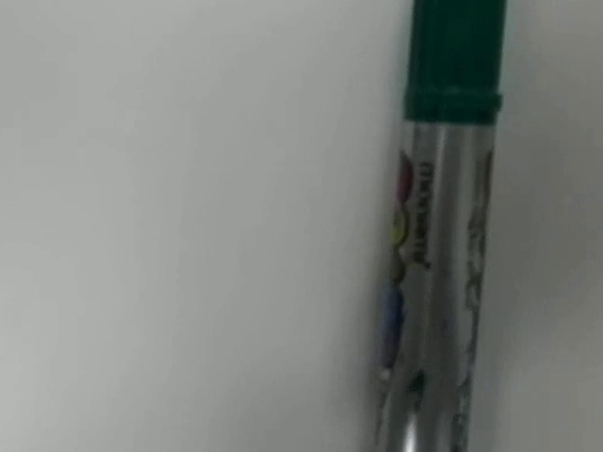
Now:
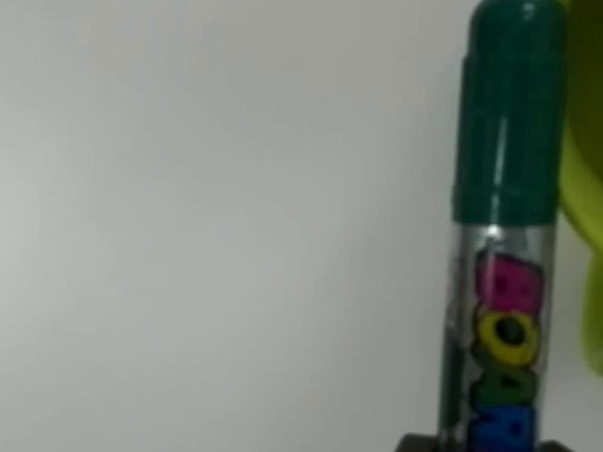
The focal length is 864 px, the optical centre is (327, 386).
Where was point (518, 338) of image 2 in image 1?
moved
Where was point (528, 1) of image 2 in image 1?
moved
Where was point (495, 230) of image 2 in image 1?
moved
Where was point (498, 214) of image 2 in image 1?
moved
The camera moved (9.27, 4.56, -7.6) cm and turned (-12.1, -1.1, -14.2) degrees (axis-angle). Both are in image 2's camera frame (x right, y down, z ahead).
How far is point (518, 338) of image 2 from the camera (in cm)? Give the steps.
Same point in image 1: it moved, so can't triangulate
Depth ≈ 14.6 cm
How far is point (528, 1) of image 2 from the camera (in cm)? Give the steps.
Same point in image 1: it moved, so can't triangulate
Depth ≈ 13.5 cm
